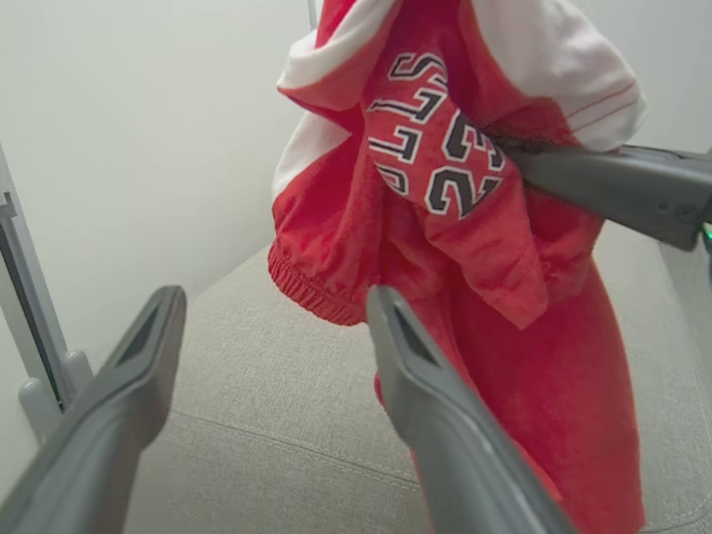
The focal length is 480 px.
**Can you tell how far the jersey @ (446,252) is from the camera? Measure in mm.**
169 mm from the camera.

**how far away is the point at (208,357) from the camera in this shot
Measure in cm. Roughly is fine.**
Depth: 45 cm.

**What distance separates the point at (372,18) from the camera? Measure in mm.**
The depth is 131 mm.

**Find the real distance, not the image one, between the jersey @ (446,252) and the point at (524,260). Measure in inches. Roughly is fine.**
~1 in

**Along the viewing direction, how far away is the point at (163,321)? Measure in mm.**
Looks like 87 mm.

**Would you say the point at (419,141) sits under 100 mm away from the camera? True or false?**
False

